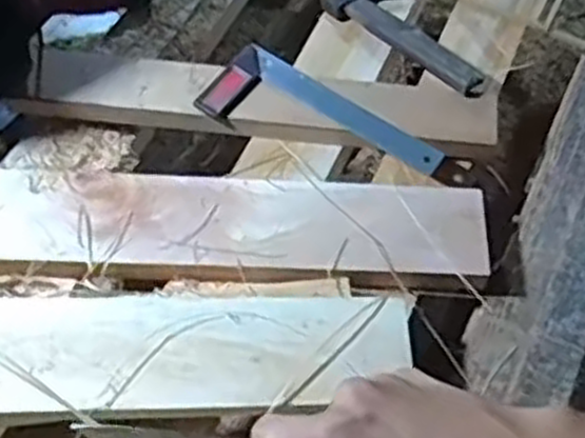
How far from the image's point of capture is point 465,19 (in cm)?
119.5

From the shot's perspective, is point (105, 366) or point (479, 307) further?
point (479, 307)

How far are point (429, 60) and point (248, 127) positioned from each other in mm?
258

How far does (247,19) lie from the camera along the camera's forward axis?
1810mm

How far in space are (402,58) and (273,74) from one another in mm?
179

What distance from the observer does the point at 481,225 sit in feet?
3.245

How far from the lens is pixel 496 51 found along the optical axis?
1.179 metres

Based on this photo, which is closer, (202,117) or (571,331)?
(571,331)

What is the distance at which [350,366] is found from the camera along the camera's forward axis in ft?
2.927

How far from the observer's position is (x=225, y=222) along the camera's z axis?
99.3 cm

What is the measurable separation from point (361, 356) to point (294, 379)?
0.075 meters

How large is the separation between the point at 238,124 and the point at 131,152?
16.1 centimetres

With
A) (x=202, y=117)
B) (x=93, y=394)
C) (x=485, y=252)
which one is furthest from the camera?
(x=202, y=117)

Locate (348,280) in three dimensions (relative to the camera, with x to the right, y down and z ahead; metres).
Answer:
(0.066, 0.070, 0.970)

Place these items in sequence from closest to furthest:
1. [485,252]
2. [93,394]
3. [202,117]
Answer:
[93,394] → [485,252] → [202,117]

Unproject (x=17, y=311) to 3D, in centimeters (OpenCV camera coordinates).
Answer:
(-28.4, 9.4, 90.3)

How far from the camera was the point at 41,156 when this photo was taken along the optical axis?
1.129 metres

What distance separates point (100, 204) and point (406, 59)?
442 millimetres

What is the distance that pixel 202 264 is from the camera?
970 mm

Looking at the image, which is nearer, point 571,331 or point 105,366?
point 105,366

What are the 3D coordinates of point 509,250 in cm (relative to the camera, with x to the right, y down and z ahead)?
(27.6, 3.9, 105.0)

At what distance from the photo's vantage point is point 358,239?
38.68 inches

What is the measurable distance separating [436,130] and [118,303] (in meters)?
0.449
